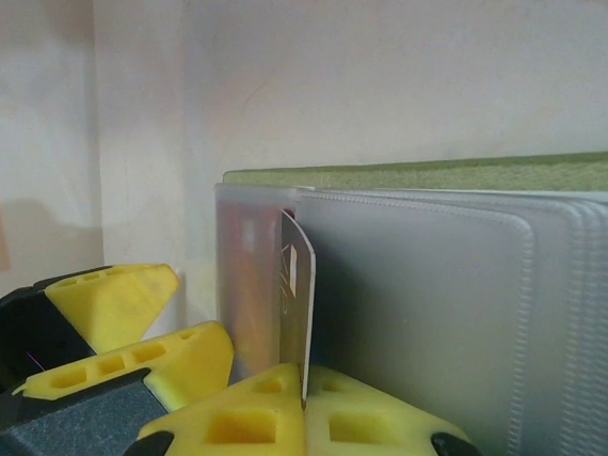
[INFO] point (381, 171) distance from lens: 0.091 m
[INFO] depth diff point (269, 97) - point (382, 354): 0.051 m
[INFO] 3D dist point (269, 97) to point (384, 425): 0.105 m
[INFO] dist point (477, 140) to point (382, 354): 0.045 m
[INFO] 3D distance between point (522, 141) and point (293, 164): 0.071 m
[INFO] point (293, 164) camera range: 0.127 m
[INFO] point (522, 141) range from camera: 0.067 m
[INFO] point (477, 140) camera range: 0.074 m
